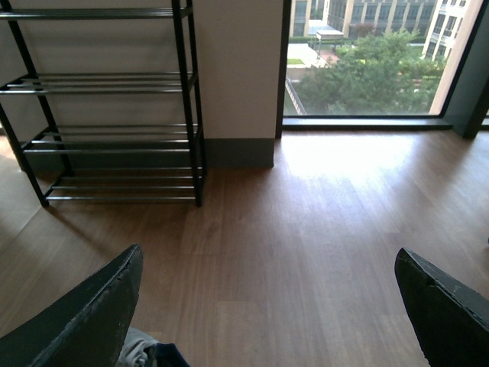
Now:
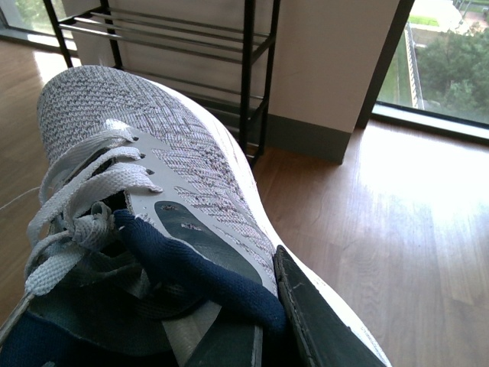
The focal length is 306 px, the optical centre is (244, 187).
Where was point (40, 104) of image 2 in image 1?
out of view
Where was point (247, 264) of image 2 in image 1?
moved
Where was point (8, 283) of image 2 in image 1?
out of view
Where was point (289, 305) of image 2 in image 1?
on the gripper
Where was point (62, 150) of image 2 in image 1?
out of view
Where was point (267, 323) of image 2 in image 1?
on the gripper
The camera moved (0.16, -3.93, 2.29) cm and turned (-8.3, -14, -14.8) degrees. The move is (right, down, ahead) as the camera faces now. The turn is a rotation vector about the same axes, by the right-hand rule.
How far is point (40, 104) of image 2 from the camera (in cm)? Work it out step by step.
Same point in image 1: out of view, so can't triangulate
Estimated depth ≈ 17.2 cm
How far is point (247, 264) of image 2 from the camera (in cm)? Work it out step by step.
Same point in image 1: it moved, so can't triangulate
Estimated depth ≈ 8.1 cm
